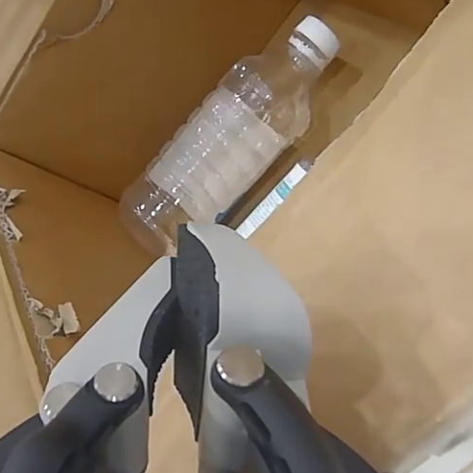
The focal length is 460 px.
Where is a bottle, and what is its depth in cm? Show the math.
Pixel: (256, 110)
Endpoints: (134, 234), (334, 35)
Apparent size = sqrt((334 - 134)^2 + (234 - 35)^2) = 282 px
Physical size ≈ 18.8 cm
Depth = focal length * physical size / apparent size = 460 * 18.8 / 282 = 30.7 cm
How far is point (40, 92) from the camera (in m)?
0.306
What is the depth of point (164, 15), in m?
0.307
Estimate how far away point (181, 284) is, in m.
0.110
